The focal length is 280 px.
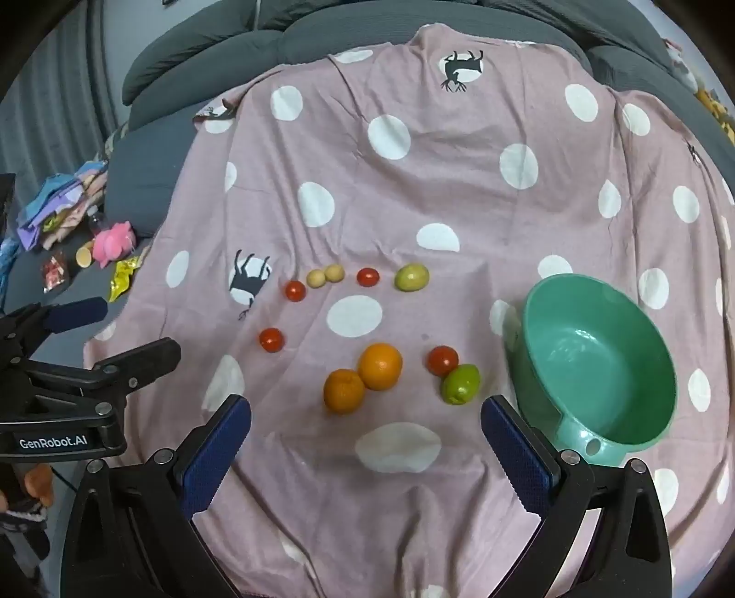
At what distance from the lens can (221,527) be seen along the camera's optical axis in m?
0.168

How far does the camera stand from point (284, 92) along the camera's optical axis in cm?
35.4

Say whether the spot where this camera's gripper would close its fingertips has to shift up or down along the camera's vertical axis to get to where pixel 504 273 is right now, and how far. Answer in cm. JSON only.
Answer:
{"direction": "up", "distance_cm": 9.4}

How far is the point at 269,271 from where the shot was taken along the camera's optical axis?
0.389 metres

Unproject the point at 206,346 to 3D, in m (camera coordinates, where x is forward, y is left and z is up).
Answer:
(0.324, 0.207, -0.040)

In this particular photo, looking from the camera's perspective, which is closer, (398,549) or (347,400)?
(398,549)

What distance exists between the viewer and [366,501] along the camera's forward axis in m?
0.191

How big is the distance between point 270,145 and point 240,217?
137 mm

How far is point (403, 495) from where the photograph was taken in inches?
7.72

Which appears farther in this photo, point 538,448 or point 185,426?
point 185,426

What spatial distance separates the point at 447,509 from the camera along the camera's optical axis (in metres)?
0.181

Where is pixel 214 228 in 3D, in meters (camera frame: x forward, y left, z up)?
(0.411, 0.255, 0.144)

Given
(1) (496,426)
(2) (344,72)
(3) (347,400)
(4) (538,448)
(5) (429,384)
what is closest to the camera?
(4) (538,448)

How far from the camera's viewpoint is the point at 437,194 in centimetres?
39.0

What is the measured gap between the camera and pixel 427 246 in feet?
1.309

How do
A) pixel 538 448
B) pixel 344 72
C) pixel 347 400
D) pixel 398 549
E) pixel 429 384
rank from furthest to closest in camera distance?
pixel 344 72 > pixel 429 384 > pixel 347 400 > pixel 398 549 > pixel 538 448

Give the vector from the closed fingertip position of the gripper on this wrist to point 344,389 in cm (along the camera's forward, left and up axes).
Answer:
(11.2, 2.0, -2.8)

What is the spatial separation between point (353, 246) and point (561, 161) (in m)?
0.360

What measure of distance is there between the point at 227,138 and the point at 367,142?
0.944 ft

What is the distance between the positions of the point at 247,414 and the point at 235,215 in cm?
37.5

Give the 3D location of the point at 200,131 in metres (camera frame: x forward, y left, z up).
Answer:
(0.415, 0.341, 0.377)

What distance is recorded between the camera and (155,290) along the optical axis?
0.404 m

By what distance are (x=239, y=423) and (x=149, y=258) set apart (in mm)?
521

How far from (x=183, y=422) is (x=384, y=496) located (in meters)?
0.221

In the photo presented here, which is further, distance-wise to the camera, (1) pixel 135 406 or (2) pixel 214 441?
(1) pixel 135 406

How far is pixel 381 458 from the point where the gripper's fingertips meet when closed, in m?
0.101

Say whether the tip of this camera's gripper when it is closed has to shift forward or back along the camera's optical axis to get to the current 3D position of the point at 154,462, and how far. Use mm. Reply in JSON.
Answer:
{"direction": "back", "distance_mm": 72}
